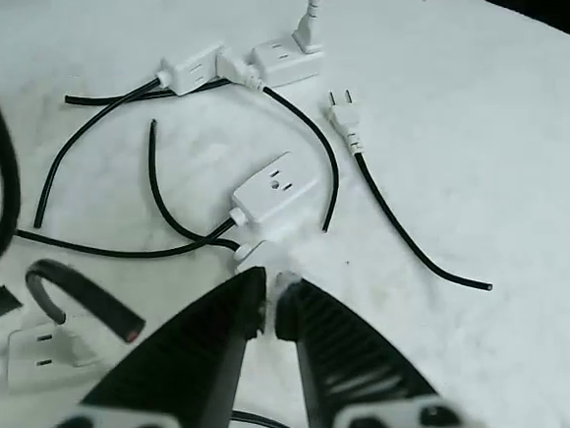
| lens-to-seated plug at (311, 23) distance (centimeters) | 30.8 |
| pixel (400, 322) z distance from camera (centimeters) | 25.1 |
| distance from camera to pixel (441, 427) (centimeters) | 7.4 |
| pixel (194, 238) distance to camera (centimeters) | 26.5 |
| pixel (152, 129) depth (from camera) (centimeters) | 30.1 |
